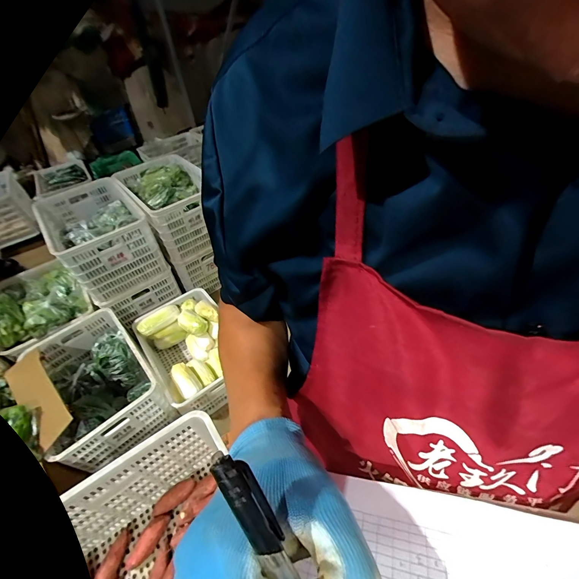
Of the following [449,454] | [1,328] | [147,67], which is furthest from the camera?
[147,67]

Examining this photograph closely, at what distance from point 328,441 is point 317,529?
158mm

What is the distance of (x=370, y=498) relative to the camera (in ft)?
0.734

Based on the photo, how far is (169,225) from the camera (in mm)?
1468

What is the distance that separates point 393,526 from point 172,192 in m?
1.708

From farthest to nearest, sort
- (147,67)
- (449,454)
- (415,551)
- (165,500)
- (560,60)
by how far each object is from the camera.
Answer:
(147,67)
(165,500)
(449,454)
(415,551)
(560,60)

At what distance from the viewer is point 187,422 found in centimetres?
83.2

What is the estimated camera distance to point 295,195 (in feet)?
0.620

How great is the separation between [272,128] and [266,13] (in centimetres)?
7.9

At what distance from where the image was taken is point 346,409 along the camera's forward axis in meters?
0.262

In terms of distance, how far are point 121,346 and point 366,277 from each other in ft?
4.872

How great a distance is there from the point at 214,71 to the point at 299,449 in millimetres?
2663

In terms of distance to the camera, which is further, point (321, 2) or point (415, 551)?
point (415, 551)

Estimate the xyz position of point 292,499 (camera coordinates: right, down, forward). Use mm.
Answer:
(2, 115, 160)

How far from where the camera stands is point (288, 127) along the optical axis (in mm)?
185

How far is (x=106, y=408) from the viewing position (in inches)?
49.67

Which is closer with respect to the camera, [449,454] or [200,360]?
[449,454]

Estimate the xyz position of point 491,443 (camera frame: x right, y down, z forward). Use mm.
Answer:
(128, 98, 183)

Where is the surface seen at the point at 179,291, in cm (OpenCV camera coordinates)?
(-65.3, 1.0, 171.6)

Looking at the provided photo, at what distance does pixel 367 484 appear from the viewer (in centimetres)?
23.3

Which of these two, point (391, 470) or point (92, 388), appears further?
point (92, 388)

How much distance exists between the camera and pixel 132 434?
48.06 inches

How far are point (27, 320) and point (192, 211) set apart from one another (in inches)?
35.76
